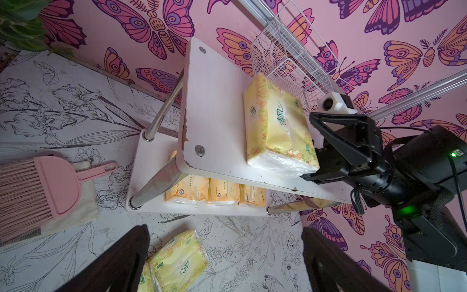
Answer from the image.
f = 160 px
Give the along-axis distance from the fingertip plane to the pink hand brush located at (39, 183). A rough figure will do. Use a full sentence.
Only counting the approach direction, the pink hand brush located at (39, 183) is forward of the fingertip plane by 0.19 m.
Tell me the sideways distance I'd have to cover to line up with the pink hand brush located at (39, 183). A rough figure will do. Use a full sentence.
To line the gripper up with the pink hand brush located at (39, 183), it needs to move 0.36 m left.
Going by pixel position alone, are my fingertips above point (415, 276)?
Yes.
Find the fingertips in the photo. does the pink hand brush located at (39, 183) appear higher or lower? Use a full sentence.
The pink hand brush located at (39, 183) is higher in the photo.
